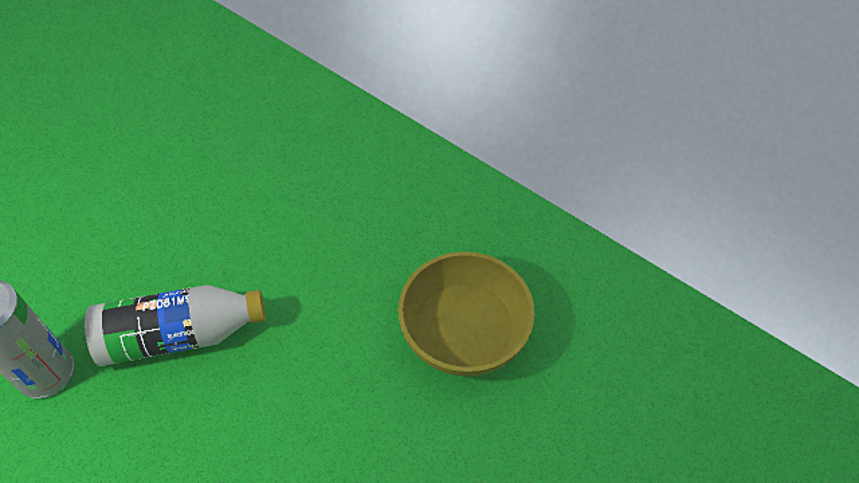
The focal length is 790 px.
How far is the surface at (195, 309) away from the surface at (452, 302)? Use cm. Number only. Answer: 24.6
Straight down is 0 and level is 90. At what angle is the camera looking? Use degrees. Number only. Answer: 34
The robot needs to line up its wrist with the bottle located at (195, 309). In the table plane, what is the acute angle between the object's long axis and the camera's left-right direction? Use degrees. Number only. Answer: 12
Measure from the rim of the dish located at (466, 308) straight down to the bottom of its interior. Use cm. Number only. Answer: 3.3
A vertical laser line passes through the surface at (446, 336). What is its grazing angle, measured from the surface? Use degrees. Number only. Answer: 90
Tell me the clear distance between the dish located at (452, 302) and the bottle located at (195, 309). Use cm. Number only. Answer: 12.7
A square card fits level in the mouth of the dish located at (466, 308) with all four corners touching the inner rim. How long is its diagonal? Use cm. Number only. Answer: 12.0
